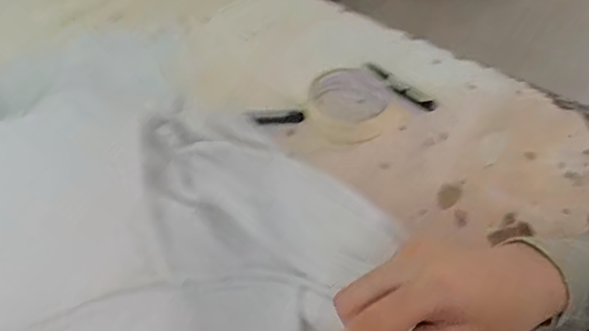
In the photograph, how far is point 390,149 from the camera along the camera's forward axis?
51.7cm

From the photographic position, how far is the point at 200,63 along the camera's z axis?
0.615 m

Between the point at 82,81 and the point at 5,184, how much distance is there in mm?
146

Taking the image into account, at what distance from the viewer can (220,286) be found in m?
0.420

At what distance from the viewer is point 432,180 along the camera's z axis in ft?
1.599

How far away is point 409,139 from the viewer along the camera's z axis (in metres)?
0.525

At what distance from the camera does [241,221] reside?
0.441 m

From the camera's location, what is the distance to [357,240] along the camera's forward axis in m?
0.381

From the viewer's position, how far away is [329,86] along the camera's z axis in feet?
1.815

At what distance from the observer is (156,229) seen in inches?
17.33

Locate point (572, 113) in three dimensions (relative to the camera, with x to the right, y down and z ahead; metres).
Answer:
(0.295, -0.056, 0.530)

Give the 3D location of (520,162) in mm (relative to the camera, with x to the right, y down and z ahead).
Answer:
(223, -3, 498)

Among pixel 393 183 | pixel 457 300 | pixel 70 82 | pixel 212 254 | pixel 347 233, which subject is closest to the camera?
pixel 457 300

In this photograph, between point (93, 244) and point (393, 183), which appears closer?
point (93, 244)

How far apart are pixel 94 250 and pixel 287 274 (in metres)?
0.150

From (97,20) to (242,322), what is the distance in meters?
0.459

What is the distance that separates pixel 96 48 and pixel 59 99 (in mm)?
102

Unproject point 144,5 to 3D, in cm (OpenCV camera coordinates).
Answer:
(-19.3, -21.0, 68.2)

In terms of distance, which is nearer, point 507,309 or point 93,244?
point 507,309

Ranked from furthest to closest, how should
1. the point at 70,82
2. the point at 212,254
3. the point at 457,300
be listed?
1. the point at 70,82
2. the point at 212,254
3. the point at 457,300

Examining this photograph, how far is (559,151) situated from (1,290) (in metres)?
0.495

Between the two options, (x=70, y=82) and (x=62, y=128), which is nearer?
(x=62, y=128)

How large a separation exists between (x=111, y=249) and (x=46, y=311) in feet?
0.213
